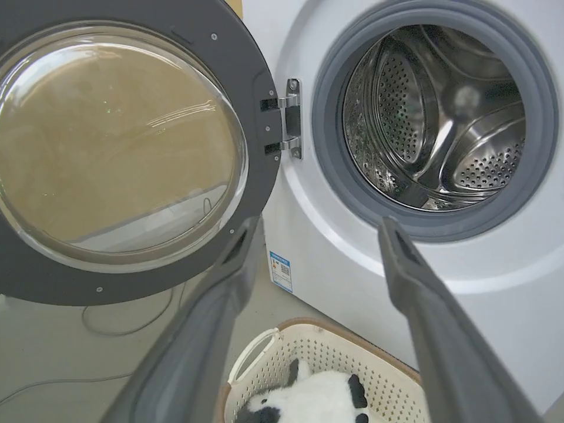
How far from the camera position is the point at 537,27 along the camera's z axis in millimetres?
246

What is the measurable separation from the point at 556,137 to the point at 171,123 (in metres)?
0.443

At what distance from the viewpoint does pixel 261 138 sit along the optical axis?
478 millimetres

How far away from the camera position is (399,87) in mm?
719

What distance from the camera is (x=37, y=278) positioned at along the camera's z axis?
385 mm

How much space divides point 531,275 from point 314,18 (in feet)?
1.527

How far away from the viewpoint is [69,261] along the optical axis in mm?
374

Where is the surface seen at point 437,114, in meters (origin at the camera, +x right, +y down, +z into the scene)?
(0.388, -0.243, 0.674)

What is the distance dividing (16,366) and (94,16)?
2.515 ft

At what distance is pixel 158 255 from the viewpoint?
1.306ft

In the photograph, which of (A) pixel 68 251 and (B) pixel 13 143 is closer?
(B) pixel 13 143

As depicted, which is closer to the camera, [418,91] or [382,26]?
[382,26]

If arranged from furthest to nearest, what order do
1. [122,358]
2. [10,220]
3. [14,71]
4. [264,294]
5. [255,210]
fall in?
[264,294] > [122,358] > [255,210] > [10,220] > [14,71]

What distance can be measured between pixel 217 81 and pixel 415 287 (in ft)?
1.328

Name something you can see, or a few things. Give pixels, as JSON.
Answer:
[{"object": "thin cable", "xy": [120, 333]}]

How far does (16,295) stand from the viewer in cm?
37.9

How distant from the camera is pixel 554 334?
1.092ft

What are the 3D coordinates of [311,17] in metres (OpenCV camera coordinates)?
(0.043, -0.286, 0.416)
